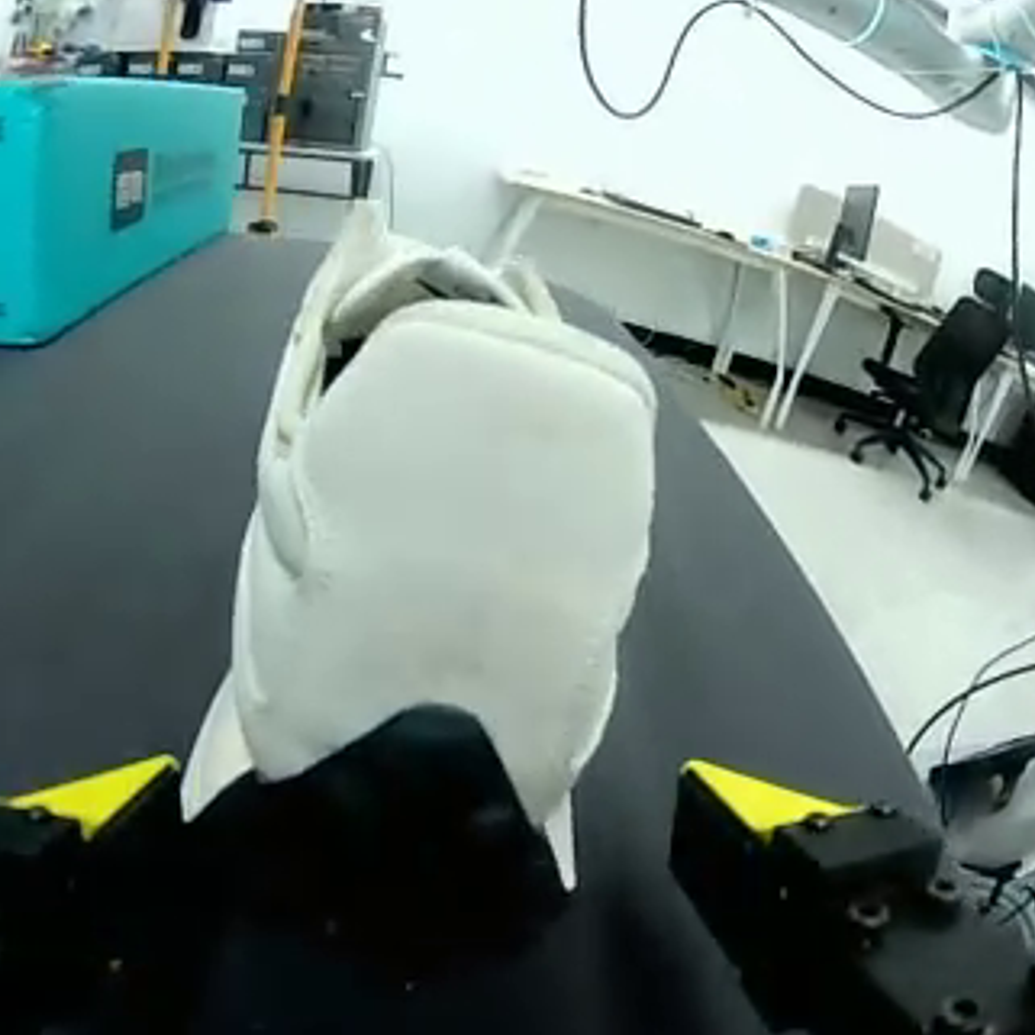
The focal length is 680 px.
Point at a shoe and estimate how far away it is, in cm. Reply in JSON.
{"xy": [446, 549], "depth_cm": 8.9}
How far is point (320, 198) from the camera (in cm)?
281.4
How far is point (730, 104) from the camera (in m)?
2.46
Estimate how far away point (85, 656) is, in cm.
17.5
